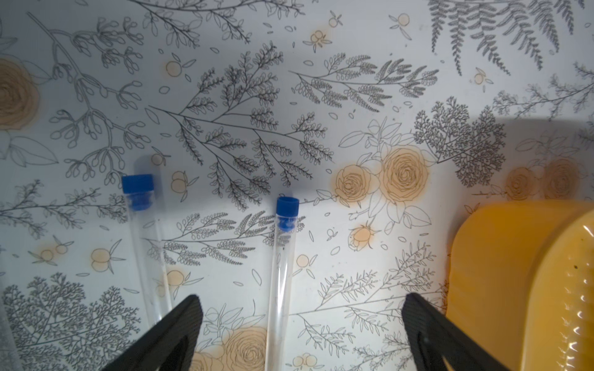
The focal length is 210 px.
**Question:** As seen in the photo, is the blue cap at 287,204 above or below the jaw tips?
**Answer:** Above.

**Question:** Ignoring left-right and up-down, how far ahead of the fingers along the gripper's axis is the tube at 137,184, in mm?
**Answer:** 48 mm.

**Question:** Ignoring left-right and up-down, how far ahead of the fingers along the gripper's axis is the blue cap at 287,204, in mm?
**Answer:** 54 mm.

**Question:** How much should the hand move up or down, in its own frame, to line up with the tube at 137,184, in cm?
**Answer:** Up 3.2 cm.

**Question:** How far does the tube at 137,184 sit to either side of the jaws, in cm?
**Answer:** Left 9.6 cm.

